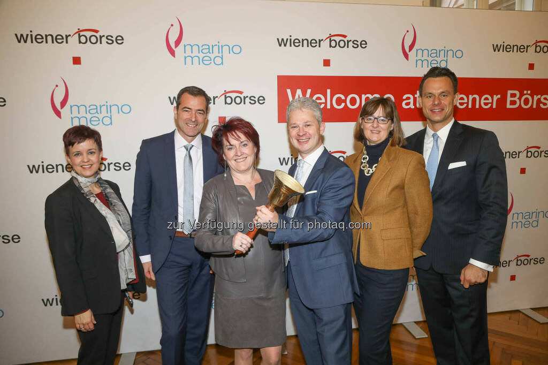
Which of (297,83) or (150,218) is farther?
(297,83)

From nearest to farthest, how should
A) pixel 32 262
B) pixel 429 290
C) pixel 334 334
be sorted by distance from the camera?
1. pixel 334 334
2. pixel 429 290
3. pixel 32 262

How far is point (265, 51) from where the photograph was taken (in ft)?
11.6

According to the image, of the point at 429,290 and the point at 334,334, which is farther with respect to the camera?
the point at 429,290

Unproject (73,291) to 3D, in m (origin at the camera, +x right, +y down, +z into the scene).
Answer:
(-1.31, 0.71, 2.12)

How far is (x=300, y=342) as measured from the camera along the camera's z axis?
7.84 feet

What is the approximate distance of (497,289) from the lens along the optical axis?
4.22m

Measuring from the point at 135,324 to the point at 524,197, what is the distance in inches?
194

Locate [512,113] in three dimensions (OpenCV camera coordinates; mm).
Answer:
(2915, -839, 3990)

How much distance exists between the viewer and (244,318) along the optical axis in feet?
7.14

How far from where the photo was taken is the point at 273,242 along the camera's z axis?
6.48ft

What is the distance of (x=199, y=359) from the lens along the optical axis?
3.09 metres

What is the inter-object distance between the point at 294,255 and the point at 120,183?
2.23 metres

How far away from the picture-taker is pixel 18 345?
345 cm

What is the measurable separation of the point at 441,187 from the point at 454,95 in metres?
0.79

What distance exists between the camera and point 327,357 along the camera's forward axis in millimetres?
2217

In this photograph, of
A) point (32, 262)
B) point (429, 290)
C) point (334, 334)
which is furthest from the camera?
point (32, 262)

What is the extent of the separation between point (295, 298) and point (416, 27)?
3307 mm

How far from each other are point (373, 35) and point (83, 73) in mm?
3118

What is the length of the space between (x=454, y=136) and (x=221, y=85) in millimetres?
2300

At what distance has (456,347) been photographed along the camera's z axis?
8.66 ft

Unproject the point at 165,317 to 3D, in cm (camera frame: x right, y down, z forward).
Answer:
(-90, 112, 271)

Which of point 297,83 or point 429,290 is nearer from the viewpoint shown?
point 429,290
